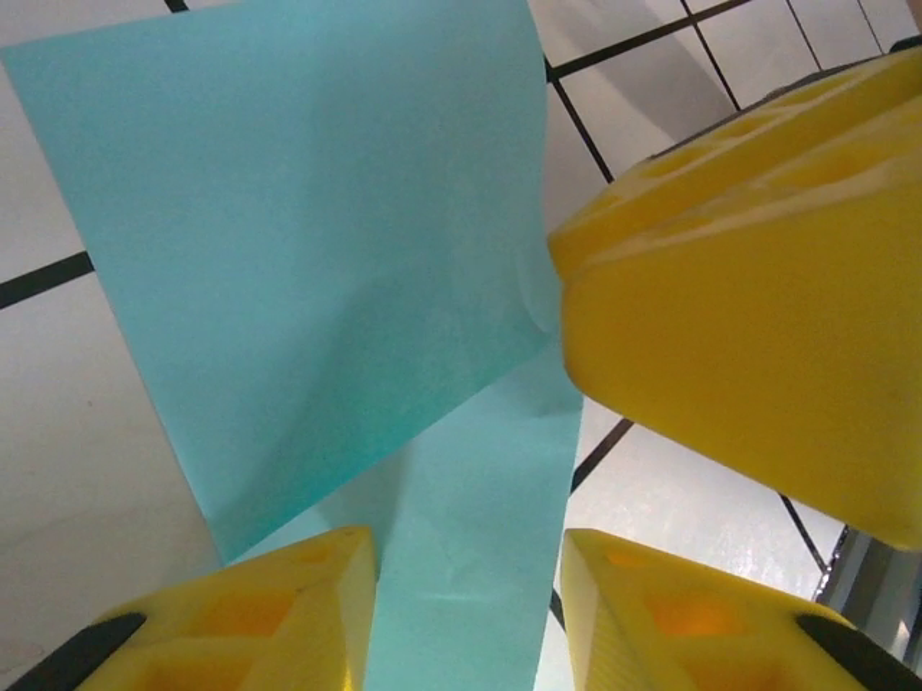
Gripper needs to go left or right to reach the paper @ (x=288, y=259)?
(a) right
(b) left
b

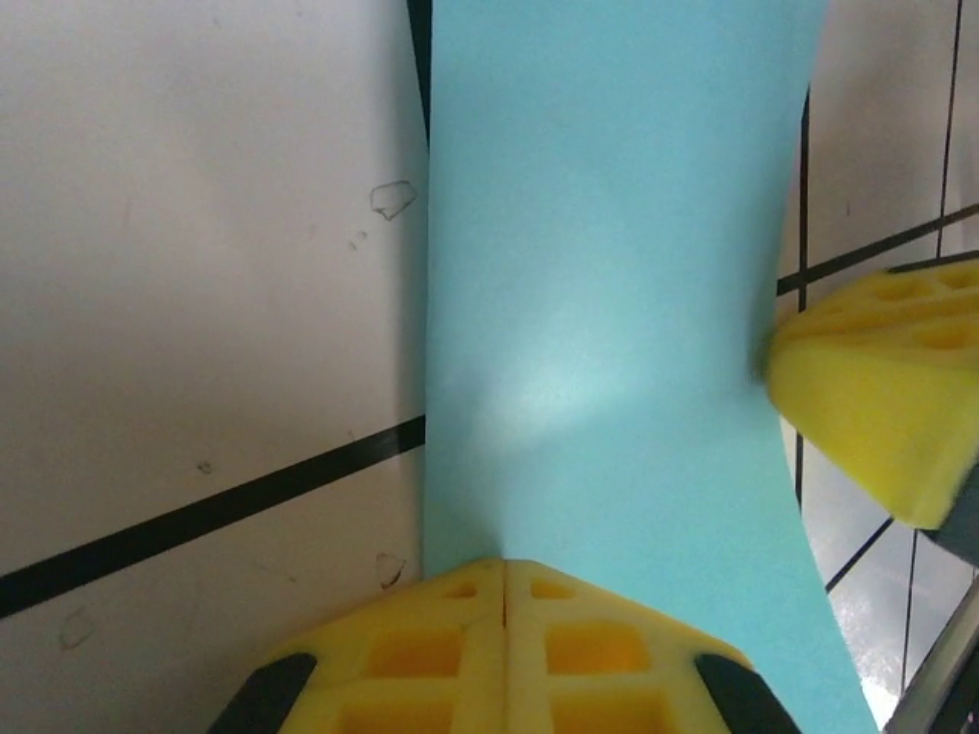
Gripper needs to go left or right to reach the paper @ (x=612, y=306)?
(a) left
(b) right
b

